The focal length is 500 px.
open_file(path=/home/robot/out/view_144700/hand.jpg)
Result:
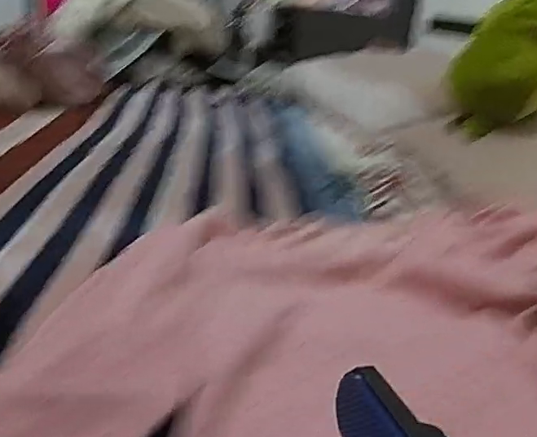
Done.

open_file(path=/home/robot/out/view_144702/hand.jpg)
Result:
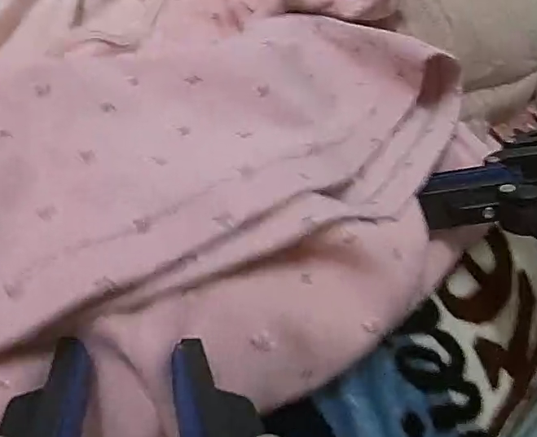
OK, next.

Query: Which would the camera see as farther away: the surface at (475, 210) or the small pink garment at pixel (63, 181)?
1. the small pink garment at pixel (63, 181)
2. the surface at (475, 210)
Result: 2
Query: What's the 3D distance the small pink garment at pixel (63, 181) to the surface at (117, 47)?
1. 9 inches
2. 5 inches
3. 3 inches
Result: 2
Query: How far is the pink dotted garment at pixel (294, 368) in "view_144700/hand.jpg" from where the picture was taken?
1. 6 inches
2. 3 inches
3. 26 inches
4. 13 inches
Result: 4
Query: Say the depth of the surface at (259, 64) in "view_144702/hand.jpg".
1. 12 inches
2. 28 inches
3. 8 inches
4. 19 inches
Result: 3
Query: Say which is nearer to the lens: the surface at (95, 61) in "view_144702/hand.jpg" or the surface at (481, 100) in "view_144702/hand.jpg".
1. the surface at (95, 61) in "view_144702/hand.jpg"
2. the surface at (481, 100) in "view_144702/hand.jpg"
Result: 1
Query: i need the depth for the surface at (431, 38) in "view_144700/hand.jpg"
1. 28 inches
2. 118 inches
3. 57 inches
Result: 3
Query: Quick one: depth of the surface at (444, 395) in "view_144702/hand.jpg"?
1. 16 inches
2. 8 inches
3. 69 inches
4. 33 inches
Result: 2
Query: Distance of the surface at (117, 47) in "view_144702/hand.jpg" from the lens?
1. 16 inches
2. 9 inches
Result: 2
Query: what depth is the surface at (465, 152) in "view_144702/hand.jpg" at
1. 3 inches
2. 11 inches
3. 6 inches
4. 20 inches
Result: 2
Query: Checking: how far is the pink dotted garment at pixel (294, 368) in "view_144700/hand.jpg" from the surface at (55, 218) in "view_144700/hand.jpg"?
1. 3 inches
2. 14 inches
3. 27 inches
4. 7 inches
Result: 2
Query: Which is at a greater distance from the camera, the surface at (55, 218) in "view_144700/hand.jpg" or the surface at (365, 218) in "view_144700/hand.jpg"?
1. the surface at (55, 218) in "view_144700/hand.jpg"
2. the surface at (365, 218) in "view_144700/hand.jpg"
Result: 2
